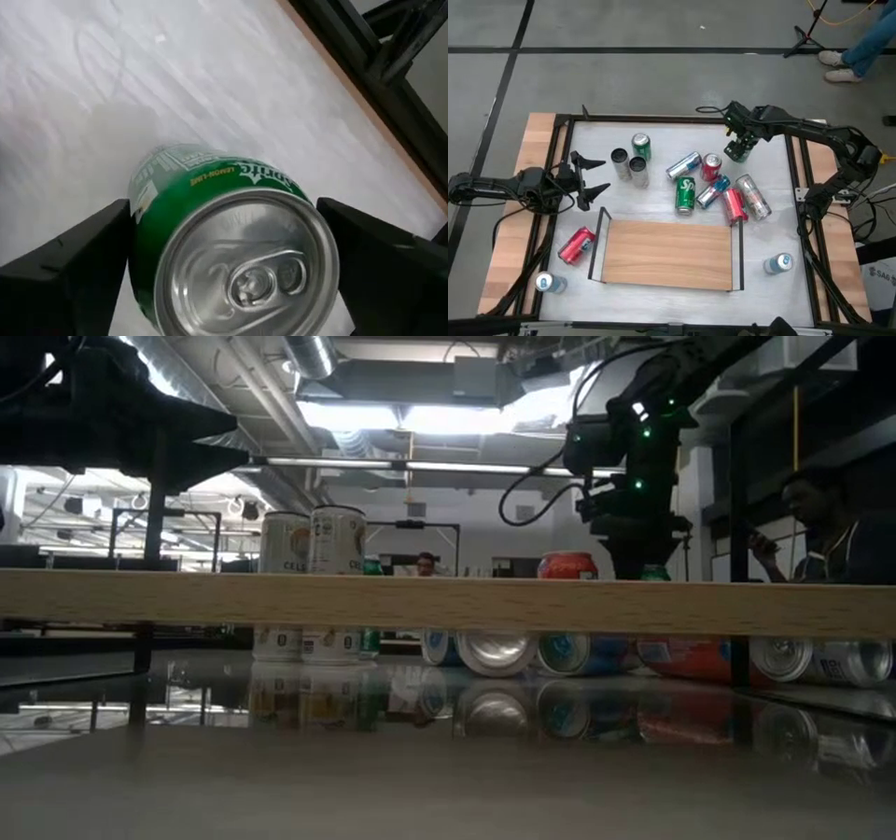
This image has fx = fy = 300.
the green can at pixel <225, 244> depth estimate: 0.081 meters
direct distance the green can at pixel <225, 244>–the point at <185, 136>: 0.126 meters
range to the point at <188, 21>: 0.190 meters
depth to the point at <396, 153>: 0.243 meters
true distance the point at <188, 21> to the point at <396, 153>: 0.182 meters
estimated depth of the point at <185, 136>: 0.198 meters
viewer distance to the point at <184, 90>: 0.194 meters
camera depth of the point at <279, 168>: 0.219 meters
